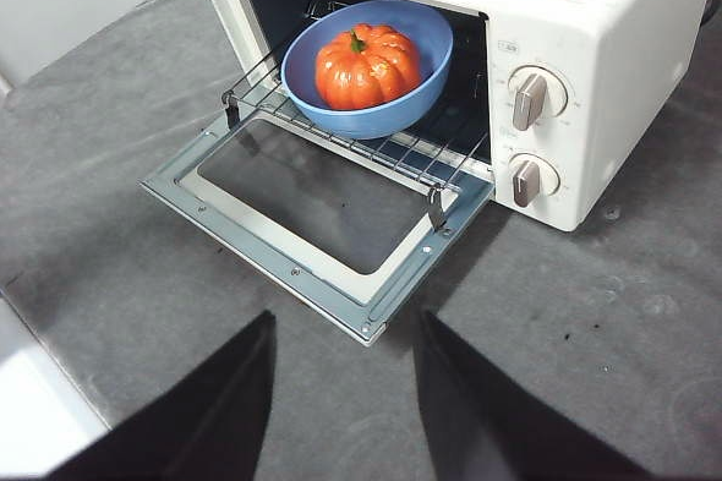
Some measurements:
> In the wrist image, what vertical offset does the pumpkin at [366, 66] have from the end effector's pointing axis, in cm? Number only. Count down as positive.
-1.4
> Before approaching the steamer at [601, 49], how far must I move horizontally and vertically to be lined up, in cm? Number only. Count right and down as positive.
13.2, -3.9
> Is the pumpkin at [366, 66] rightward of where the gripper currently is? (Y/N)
Y
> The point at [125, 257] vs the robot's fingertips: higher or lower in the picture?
higher
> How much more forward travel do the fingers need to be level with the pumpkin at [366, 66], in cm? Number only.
30.8
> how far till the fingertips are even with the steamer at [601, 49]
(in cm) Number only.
18.6
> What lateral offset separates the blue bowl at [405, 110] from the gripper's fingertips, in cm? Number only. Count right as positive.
4.5
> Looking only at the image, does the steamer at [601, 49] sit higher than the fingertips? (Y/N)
Y
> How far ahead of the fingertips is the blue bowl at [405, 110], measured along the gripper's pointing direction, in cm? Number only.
28.2
